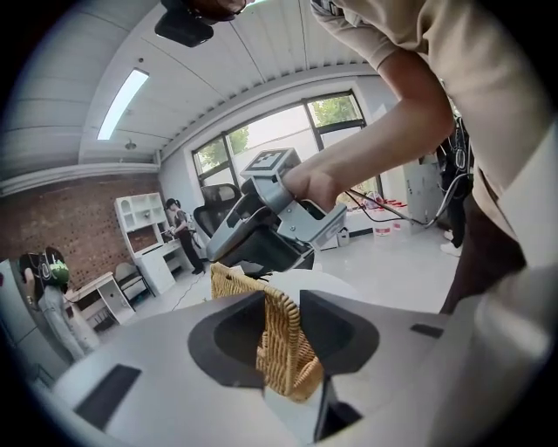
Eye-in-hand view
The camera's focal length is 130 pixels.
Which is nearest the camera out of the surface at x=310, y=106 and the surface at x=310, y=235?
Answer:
The surface at x=310, y=235.
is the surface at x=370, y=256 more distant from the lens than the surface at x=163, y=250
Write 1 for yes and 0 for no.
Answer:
0
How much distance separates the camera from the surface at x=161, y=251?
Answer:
2.02 m.
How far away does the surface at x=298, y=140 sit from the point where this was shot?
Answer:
2.23 m.
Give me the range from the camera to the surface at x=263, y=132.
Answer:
2.29 m.
